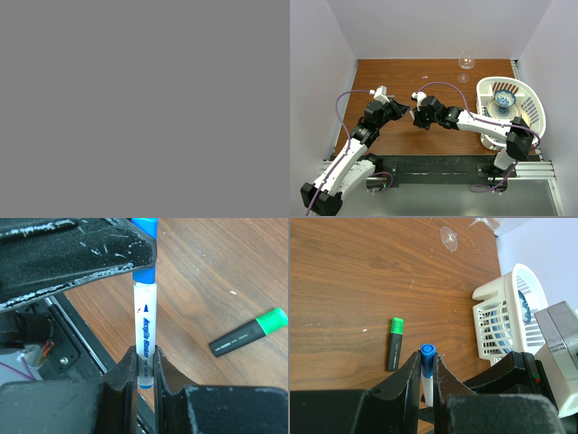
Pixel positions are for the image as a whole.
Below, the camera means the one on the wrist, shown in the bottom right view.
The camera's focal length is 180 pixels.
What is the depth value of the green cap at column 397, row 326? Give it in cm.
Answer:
35.5 centimetres.
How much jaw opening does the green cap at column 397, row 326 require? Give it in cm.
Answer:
2.2 centimetres.
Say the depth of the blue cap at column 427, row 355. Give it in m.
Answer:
0.134 metres.
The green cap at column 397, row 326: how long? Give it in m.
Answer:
0.031 metres.
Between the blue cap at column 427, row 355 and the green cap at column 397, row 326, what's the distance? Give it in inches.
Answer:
9.2 inches.
